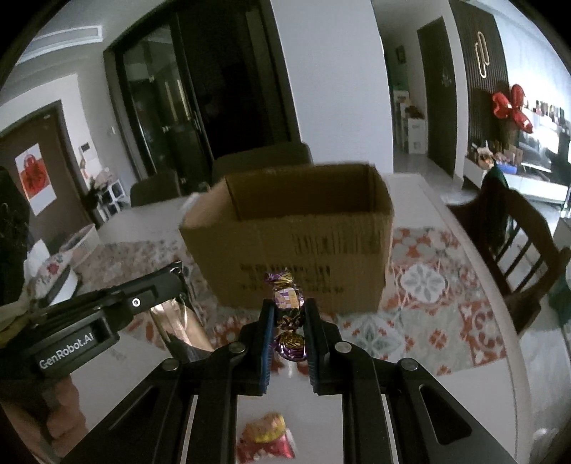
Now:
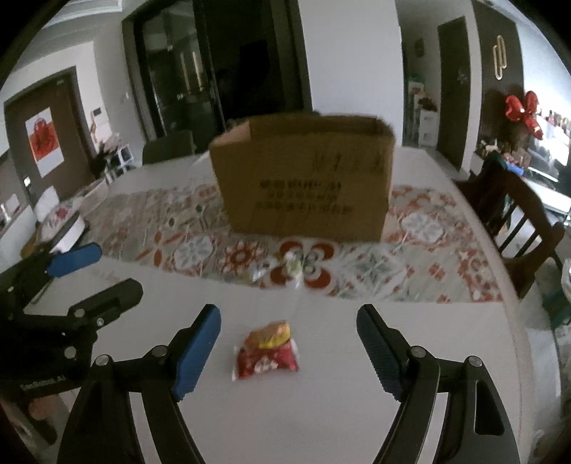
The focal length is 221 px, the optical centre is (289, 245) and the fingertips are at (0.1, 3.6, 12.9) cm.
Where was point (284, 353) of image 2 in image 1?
[280, 446]
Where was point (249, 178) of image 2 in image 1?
[227, 260]
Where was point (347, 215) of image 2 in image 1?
[340, 294]
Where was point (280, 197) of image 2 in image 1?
[264, 280]
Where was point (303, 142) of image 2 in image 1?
[283, 226]
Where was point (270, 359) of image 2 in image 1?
[267, 451]
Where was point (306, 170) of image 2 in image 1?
[289, 255]
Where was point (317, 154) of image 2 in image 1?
[299, 240]
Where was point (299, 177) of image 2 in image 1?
[283, 261]
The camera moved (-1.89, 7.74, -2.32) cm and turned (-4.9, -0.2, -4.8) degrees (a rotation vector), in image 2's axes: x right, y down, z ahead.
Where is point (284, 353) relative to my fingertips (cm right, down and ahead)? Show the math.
In image 1: (280, 446)
Lens distortion: too large to triangulate
Depth ≈ 18.1 cm
Right of the camera ≈ -0.4 cm
Down from the camera ≈ 9.7 cm
From the fingertips = (right, down, depth) - fingertips = (-0.4, 9.7, 18.1) - (0.1, 3.6, 12.9) = (-0.5, 6.1, 5.2) cm
If I closed now, would that point be between the fingertips? no
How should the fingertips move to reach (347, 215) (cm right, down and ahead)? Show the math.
In image 1: (340, 294)
Lens distortion: small
With the camera's turn undone = (340, 294) rotated by (4.9, 0.2, 4.8) degrees = (337, 279)
Disparity in y = 279 - 215 = 64 px
Pixels from centre = 279 - 245 = 34 px
Depth = (focal length · move down - pixels from centre · move ahead) / disparity = (221 · 7.74 - 34 · (-2.32)) / 64 = (1710.54 - (-78.88)) / 64 = 1789.42 / 64 = 28.0 cm
Right of the camera ≈ 7.7 cm
Down from the camera ≈ -4.0 cm
From the fingertips = (right, down, depth) - fingertips = (7.7, -4.0, 28.0) - (0.1, 3.6, 12.9) = (7.6, -7.6, 15.1) cm
If I closed now, would that point be between the fingertips? no
